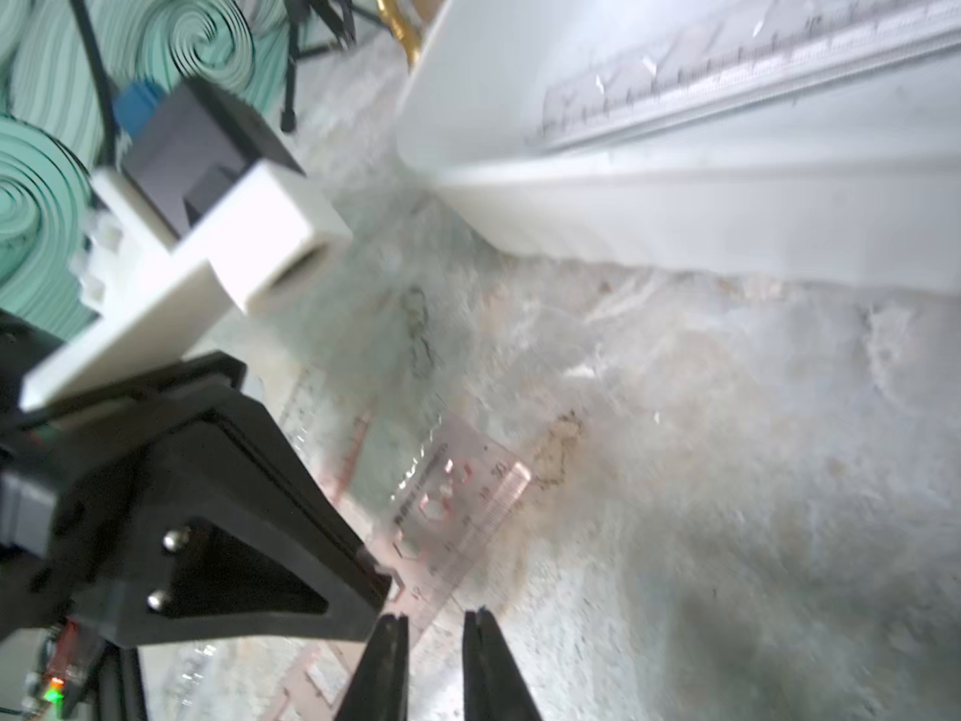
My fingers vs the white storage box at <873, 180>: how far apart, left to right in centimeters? Right: 8.2cm.
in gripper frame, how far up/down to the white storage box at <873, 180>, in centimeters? Up: 8.3cm.
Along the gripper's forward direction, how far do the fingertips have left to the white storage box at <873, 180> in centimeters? Approximately 2.6cm.
